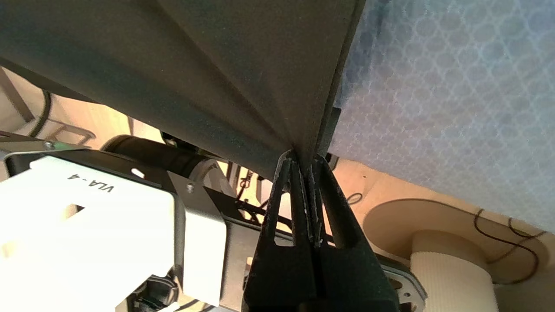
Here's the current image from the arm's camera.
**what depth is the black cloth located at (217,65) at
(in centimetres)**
13.8 centimetres

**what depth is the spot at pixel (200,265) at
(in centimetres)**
32.8 centimetres

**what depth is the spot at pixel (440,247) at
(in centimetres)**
96.1 centimetres

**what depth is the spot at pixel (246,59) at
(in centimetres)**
12.8 centimetres

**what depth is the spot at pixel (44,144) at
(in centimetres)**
35.8 centimetres

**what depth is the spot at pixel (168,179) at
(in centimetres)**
34.4 centimetres

